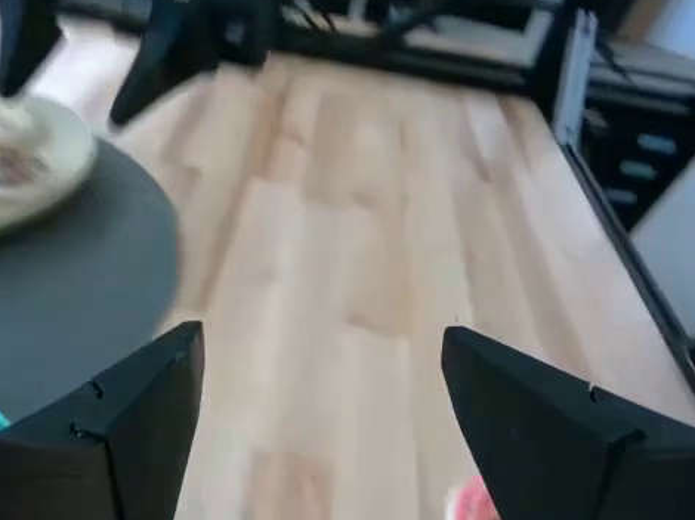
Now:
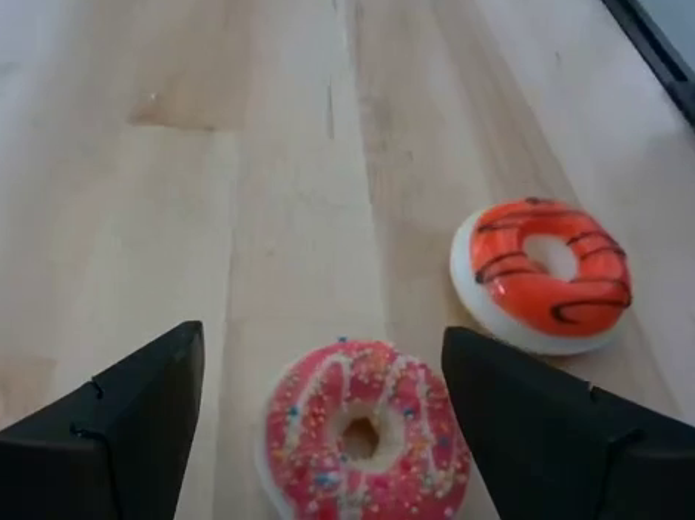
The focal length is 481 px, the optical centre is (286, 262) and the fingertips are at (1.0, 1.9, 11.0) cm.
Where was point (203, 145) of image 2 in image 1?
[389, 347]
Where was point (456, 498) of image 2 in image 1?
out of view
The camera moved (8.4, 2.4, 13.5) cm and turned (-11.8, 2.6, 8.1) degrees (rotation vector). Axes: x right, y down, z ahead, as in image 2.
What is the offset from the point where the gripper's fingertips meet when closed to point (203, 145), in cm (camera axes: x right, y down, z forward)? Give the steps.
In image 1: (389, 347)
Lens distortion: small
With the camera's turn undone = (389, 347) rotated by (11.8, -2.6, -8.1) degrees = (369, 234)
Shift in x = 369 − 203 = 166 px
Pixels from centre = 369 − 286 = 83 px
Depth = (focal length × move right − pixels from centre × move ahead) / shift = (481 × 8.4 − 83 × 13.5) / 166 = (4040.4 − 1120.5) / 166 = 2919.9 / 166 = 17.6 cm
Right of the camera = (x − centre x) × depth / focal length = (203 − 286) × 17.6 / 481 = -3.0 cm
Down from the camera = (y − centre y) × depth / focal length = (145 − 262) × 17.6 / 481 = -4.3 cm
Offset = (right, down, depth) − fingertips = (-3.0, -4.3, 17.6) − (1.0, 1.9, 11.0) = (-4.0, -6.2, 6.6) cm
Would the fingertips close on that exact spot? no
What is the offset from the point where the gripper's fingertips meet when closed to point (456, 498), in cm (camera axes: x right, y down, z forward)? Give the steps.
In image 1: out of view, so can't triangulate
Depth ≈ 9.8 cm
Right of the camera = (x − centre x) × depth / focal length = (456 − 286) × 9.8 / 481 = 3.5 cm
Down from the camera = (y − centre y) × depth / focal length = (498 − 262) × 9.8 / 481 = 4.8 cm
Offset = (right, down, depth) − fingertips = (3.5, 4.8, 9.8) − (1.0, 1.9, 11.0) = (2.5, 2.9, -1.2) cm
Would the fingertips close on that exact spot? no
